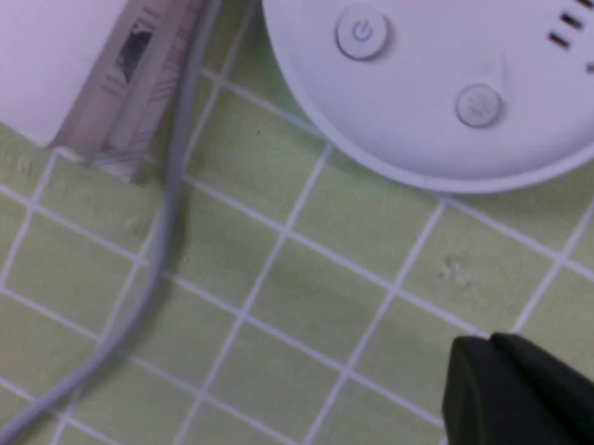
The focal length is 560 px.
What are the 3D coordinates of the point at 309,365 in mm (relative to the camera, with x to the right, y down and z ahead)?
(5, 59, 229)

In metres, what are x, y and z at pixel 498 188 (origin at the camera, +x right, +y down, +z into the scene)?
(0.067, -0.011, 0.189)

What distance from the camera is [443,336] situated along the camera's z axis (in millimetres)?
224

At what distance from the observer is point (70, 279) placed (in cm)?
22.9

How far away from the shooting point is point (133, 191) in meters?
0.22

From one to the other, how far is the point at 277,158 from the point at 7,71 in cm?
9.6

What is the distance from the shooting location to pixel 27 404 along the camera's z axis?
240 millimetres

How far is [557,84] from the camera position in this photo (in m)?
0.18

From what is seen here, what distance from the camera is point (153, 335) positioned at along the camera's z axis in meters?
0.23

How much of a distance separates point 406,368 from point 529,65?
12.2 centimetres

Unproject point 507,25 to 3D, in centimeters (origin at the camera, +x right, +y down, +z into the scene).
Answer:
(6.5, -6.1, 17.7)

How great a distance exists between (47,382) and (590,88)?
0.23 metres

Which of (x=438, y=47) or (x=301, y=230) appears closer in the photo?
(x=438, y=47)

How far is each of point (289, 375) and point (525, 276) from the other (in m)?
0.10

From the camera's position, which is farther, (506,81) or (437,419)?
(437,419)

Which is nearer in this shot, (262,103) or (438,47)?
(438,47)

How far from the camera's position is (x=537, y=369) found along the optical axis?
9.5 centimetres

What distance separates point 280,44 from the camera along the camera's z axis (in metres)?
0.18

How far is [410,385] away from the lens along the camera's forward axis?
0.23 m

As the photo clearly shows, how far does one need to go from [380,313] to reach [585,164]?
0.309ft

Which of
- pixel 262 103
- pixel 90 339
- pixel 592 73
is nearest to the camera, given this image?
pixel 592 73

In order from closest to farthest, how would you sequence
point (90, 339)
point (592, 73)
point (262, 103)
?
point (592, 73) → point (262, 103) → point (90, 339)

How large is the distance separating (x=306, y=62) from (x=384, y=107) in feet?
0.10
